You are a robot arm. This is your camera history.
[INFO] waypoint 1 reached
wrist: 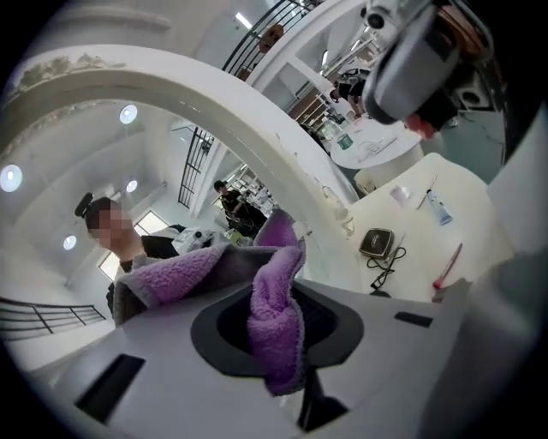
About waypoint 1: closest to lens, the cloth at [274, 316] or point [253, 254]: cloth at [274, 316]
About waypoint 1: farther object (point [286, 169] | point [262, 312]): point [286, 169]
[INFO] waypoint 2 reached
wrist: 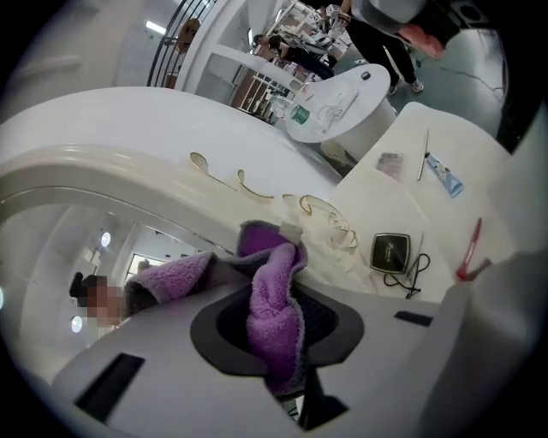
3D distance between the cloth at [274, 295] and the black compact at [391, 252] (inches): 8
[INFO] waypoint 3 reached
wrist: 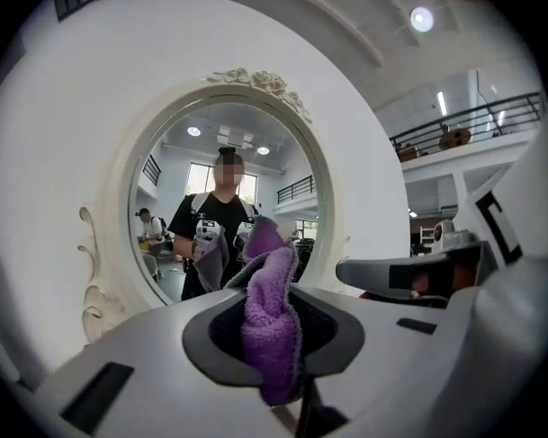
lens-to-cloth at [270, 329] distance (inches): 3
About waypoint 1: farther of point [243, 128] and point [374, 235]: point [374, 235]
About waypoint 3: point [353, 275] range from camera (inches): 5
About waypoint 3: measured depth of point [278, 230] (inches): 5
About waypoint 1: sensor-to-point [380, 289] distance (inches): 7
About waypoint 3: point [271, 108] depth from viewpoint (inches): 13
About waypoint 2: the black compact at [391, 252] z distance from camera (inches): 7
